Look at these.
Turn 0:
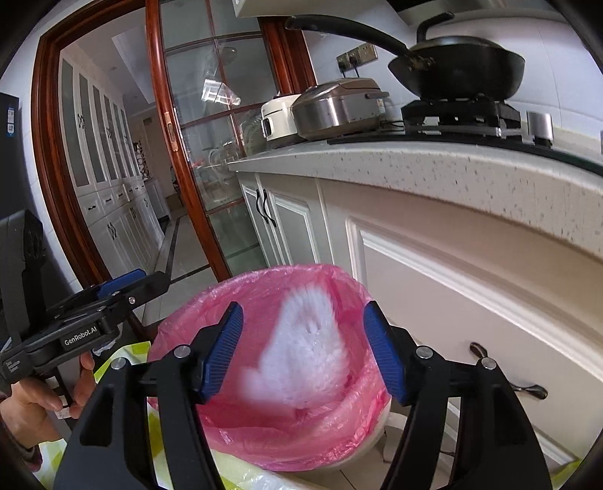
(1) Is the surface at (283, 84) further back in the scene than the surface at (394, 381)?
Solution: Yes.
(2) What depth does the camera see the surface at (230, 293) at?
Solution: 29.8 cm.
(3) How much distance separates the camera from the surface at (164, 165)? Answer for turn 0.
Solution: 415.7 cm.
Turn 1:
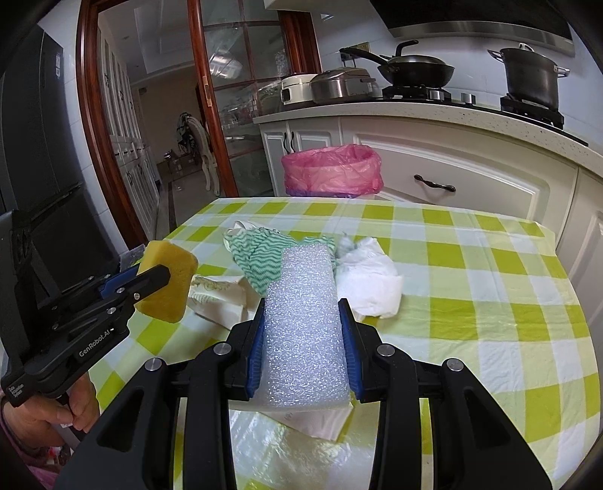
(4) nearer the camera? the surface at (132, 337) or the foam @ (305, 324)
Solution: The foam @ (305, 324).
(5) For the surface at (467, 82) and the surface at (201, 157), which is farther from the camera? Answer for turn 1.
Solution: The surface at (201, 157).
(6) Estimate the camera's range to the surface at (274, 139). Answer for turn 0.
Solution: 92.0 cm.
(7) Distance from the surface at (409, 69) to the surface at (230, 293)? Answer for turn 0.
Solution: 45.6 cm.
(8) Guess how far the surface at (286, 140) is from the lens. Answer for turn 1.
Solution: 106.4 cm.
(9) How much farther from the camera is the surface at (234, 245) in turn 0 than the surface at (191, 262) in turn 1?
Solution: 112.3 cm.
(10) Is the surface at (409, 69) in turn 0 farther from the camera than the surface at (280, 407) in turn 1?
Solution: Yes.
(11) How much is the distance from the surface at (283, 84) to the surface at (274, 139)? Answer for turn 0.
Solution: 47.6 cm.
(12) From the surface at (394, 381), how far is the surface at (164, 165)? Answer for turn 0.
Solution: 542.3 cm.
